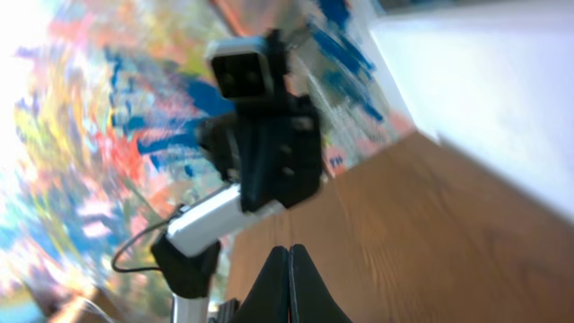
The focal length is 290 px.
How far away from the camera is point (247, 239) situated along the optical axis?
1.109m

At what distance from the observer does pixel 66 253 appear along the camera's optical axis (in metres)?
1.548

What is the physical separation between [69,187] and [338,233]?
131.7cm

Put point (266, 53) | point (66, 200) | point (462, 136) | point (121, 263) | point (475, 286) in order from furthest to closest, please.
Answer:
point (121, 263) → point (66, 200) → point (462, 136) → point (475, 286) → point (266, 53)

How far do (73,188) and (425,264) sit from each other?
1.535 meters

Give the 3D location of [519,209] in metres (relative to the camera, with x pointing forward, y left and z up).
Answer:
(0.579, -0.473, -0.099)

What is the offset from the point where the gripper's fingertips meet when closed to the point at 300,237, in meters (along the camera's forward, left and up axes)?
(0.832, -0.050, -0.210)

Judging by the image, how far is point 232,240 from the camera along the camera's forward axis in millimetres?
1169

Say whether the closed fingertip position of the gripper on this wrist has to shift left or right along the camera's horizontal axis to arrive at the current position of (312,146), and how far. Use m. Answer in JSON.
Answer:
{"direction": "right", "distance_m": 0.024}

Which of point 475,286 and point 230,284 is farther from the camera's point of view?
point 230,284

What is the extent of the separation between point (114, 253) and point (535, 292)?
5.681 feet

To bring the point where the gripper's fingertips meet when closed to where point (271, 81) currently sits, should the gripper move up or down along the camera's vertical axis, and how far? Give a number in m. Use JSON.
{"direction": "up", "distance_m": 0.095}

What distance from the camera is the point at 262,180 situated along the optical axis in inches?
7.93

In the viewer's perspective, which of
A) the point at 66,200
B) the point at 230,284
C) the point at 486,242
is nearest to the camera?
the point at 486,242

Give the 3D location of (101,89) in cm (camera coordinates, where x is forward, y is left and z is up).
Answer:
(120.7, 76.3, 29.6)

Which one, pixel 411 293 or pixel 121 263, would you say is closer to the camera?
pixel 411 293

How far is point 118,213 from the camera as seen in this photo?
1.452 metres

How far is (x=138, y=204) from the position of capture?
4.699 ft

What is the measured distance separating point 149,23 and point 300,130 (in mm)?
1137

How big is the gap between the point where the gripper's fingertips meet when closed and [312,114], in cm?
17.1

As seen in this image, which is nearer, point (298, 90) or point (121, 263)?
point (298, 90)

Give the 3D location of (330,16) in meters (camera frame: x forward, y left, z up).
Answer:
(1.107, -0.176, 0.549)

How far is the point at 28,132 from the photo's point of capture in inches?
50.27

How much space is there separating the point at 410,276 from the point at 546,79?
1.380ft

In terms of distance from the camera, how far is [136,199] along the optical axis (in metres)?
1.423

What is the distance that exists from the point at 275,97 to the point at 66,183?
1556 mm

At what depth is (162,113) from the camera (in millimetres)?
1252
